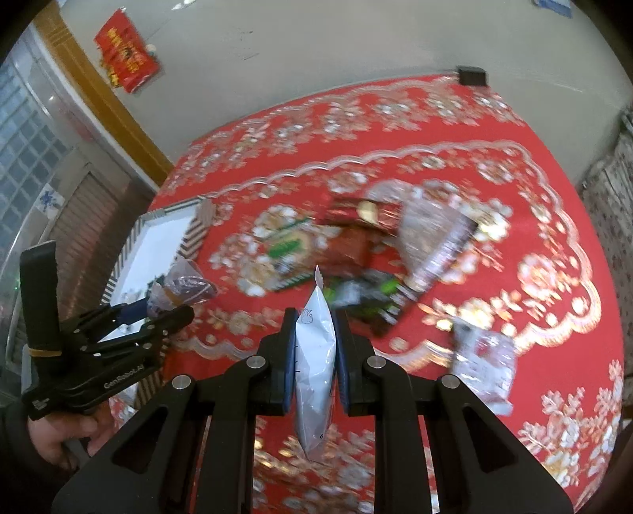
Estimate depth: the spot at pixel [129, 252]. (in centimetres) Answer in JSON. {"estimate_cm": 39.9}
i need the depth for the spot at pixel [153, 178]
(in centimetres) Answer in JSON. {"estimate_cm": 69.1}
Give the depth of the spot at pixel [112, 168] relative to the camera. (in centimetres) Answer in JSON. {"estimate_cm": 54.2}
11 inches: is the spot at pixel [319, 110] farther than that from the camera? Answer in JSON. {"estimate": true}
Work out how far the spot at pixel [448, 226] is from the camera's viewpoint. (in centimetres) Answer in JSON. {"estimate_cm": 19.4}
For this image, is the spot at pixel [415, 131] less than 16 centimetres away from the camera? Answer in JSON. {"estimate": false}
